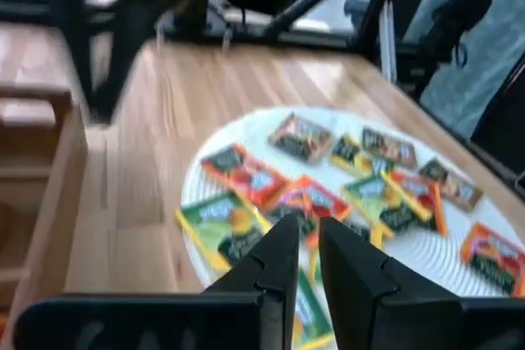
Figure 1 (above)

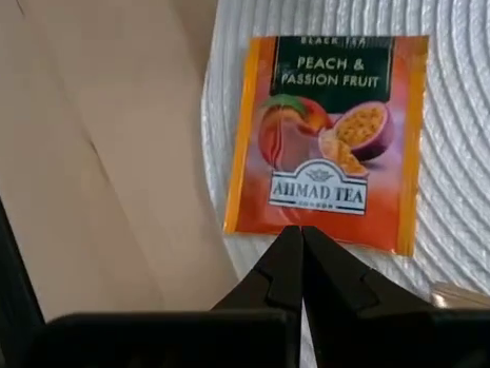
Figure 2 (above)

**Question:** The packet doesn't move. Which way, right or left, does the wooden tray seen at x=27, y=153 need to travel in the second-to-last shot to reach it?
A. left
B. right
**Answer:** B

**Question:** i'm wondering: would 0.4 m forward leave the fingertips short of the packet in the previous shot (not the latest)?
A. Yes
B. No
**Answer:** B

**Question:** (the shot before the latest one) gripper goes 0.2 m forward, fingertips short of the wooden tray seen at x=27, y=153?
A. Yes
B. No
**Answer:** B

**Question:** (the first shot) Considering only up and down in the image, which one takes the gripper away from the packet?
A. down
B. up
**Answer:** B

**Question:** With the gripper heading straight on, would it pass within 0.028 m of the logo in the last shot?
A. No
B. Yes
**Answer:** B

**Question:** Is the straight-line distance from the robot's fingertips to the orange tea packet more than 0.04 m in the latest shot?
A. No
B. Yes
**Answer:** A

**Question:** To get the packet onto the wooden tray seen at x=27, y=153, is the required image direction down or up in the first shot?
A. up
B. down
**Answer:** A

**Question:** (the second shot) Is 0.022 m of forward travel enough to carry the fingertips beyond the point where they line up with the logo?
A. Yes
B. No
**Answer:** A

